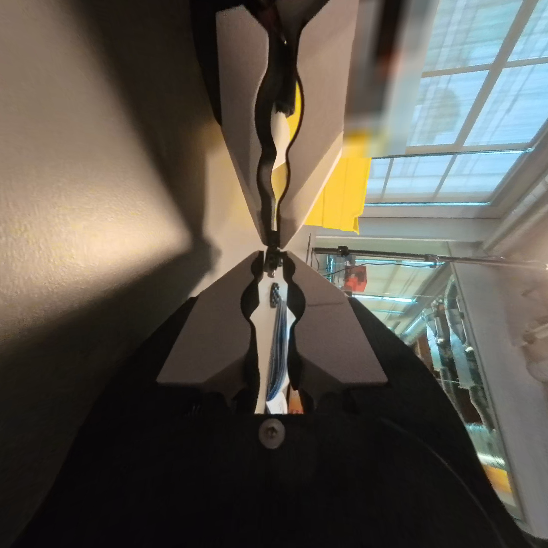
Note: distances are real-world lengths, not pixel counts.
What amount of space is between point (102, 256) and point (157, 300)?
29 millimetres

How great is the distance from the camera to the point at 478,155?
2622mm

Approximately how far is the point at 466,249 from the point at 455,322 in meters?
1.095

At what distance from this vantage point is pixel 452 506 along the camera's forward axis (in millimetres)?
40

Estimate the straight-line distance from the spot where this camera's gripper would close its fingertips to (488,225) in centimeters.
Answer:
418.1

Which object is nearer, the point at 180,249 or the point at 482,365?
the point at 180,249

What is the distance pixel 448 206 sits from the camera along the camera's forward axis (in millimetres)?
3174

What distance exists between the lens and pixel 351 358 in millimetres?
71

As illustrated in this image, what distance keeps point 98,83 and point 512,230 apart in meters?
3.690

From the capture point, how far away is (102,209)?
69 millimetres

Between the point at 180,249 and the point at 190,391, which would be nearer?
the point at 190,391

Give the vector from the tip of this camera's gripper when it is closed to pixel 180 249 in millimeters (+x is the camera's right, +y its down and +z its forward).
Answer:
(-43, 2, -47)

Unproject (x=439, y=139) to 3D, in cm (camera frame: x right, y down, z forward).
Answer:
(183.8, -149.5, 255.9)

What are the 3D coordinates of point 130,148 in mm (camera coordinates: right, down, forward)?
(-48, -42, 77)

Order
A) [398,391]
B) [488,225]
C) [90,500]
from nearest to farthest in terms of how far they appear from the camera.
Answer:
[90,500] → [398,391] → [488,225]

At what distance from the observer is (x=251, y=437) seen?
5.0cm

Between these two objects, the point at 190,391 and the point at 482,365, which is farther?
the point at 482,365

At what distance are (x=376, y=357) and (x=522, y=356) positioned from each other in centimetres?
350.4

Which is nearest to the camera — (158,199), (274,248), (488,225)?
(158,199)

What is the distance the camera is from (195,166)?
0.113 metres

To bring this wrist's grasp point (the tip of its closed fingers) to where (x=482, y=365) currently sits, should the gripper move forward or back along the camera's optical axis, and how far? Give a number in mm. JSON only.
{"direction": "forward", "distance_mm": 2259}

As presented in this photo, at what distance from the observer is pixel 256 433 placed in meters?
0.051

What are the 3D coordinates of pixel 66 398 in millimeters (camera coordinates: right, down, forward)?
(-57, 34, 63)

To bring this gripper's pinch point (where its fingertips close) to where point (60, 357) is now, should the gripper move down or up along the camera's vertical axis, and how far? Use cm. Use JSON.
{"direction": "down", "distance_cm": 3.6}

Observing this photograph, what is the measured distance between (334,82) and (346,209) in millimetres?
237

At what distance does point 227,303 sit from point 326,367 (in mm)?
45

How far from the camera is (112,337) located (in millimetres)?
75
